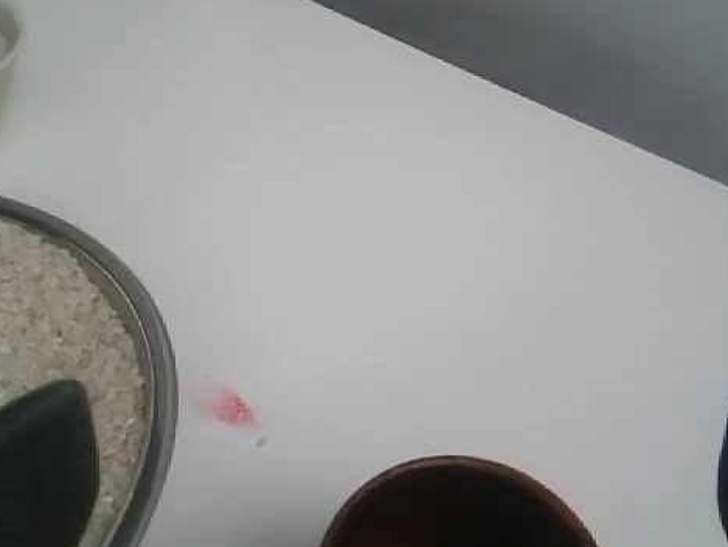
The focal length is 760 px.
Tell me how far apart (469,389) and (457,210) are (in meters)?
0.115

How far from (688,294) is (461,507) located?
0.730ft

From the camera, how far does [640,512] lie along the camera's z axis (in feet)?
0.907

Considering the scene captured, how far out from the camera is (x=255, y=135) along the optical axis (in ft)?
1.372

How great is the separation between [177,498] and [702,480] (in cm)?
19.3

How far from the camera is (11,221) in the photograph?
0.300m

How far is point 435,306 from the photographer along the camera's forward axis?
13.38 inches

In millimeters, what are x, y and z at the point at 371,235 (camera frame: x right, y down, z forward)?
(4, -18, 370)

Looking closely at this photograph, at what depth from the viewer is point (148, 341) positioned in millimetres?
264

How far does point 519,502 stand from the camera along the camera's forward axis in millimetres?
184

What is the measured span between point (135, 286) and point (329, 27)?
29.9 centimetres

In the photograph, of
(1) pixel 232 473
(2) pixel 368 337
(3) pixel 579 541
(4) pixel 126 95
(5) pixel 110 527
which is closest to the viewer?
(3) pixel 579 541

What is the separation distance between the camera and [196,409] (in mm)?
288

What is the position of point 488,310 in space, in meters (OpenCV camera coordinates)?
(0.056, 0.016, 0.343)

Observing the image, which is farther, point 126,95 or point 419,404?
point 126,95

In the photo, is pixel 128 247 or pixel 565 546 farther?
pixel 128 247

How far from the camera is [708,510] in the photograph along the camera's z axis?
0.919 ft

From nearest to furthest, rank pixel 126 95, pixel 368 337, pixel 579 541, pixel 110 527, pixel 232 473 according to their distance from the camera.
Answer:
pixel 579 541, pixel 110 527, pixel 232 473, pixel 368 337, pixel 126 95

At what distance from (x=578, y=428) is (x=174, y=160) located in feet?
0.772

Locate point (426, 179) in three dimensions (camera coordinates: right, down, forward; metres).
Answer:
(0.033, -0.050, 0.409)

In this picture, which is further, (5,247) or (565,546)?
(5,247)

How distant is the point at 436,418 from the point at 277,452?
2.46 inches

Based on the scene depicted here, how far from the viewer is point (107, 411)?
9.77 inches
